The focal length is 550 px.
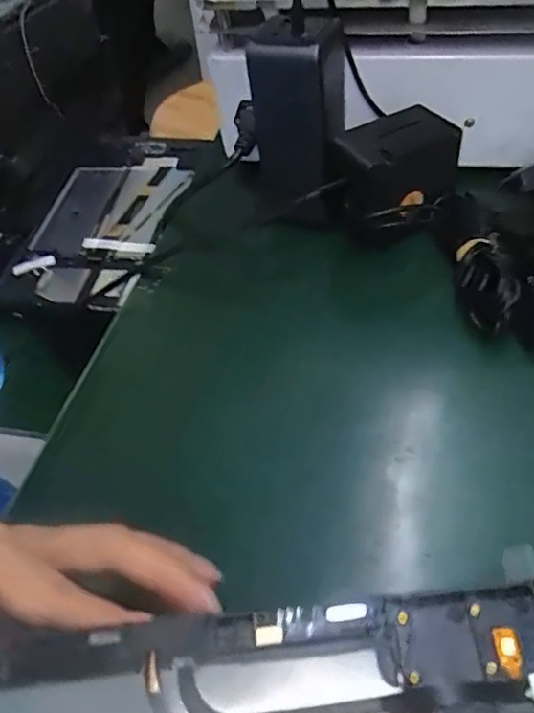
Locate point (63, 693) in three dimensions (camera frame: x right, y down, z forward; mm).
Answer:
(-55, 91, 160)

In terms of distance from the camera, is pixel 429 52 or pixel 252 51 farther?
pixel 429 52

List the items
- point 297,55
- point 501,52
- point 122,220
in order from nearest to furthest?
point 297,55
point 501,52
point 122,220

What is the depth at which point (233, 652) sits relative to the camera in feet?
0.533

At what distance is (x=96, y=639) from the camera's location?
166 millimetres

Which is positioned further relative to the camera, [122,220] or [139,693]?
[122,220]

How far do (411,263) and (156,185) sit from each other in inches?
12.42

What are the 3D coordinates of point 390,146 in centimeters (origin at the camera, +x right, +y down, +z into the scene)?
(7.8, -13.3, 33.5)

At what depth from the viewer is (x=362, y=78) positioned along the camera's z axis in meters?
0.373

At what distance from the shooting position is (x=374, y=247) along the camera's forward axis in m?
0.382

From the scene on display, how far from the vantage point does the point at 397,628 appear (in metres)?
0.162

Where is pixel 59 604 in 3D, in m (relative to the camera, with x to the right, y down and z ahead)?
(-0.065, 0.077, 0.183)

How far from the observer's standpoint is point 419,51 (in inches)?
13.99

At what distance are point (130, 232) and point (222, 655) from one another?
43.4 centimetres

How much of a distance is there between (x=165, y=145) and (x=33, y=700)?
0.543m

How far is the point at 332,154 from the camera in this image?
0.352m

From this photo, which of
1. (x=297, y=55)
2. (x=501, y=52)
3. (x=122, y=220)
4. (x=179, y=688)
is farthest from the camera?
(x=122, y=220)

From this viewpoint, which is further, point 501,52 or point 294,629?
point 501,52

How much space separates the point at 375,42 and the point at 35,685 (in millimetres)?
385

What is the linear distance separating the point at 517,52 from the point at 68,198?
43.2 centimetres

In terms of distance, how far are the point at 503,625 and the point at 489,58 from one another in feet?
1.124

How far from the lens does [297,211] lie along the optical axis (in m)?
0.395

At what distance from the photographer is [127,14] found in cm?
164.5
